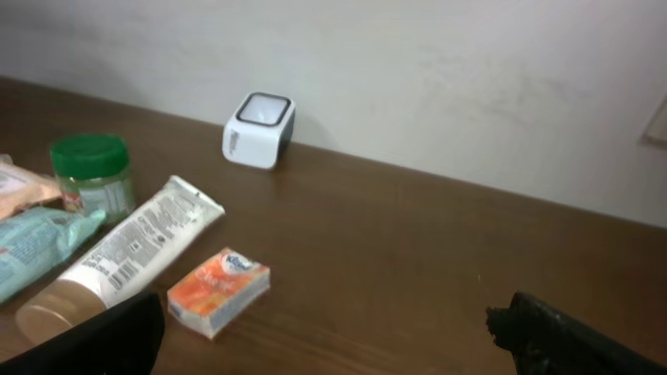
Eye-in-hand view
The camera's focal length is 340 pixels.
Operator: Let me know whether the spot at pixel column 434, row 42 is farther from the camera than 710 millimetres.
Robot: No.
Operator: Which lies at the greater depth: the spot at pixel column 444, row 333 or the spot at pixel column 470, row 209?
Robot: The spot at pixel column 470, row 209.
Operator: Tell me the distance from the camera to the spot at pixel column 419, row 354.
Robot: 284 millimetres.
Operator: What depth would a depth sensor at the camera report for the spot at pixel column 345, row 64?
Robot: 565 millimetres.
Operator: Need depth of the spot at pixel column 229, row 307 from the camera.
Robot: 275 millimetres.
